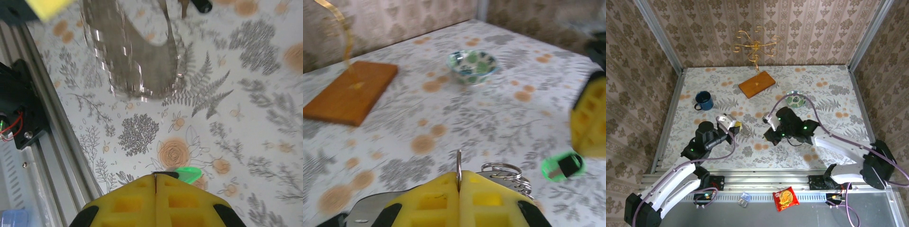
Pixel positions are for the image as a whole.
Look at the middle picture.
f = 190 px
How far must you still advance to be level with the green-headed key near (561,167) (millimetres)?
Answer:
Still 60 mm.
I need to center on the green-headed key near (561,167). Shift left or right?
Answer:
Right, no doubt.
